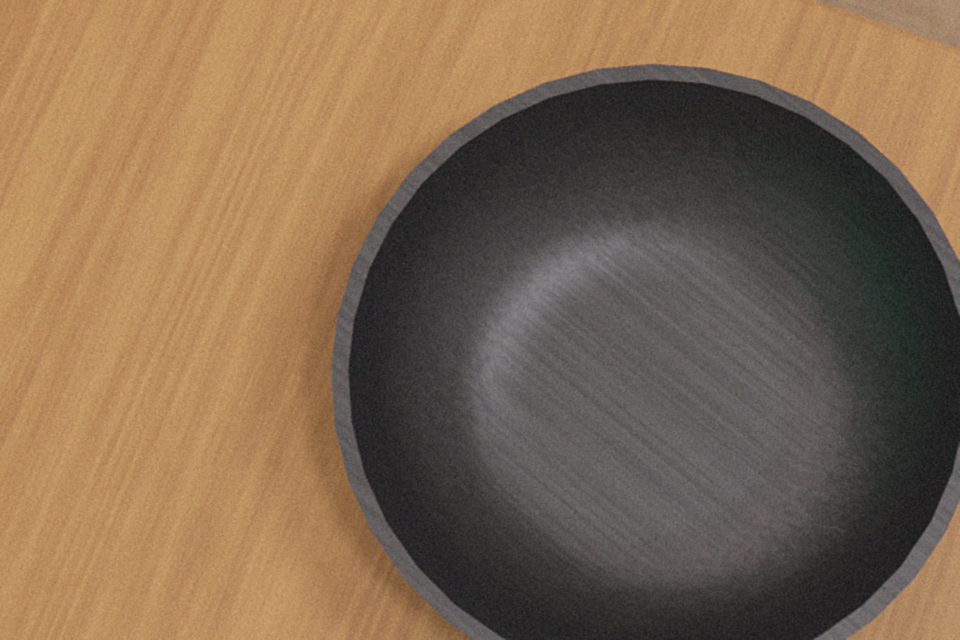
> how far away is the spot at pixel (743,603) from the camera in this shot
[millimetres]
425
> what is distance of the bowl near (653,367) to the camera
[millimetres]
445
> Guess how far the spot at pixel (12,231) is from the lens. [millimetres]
462
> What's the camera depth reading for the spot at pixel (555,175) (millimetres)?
443
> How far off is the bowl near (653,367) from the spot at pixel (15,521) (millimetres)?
122
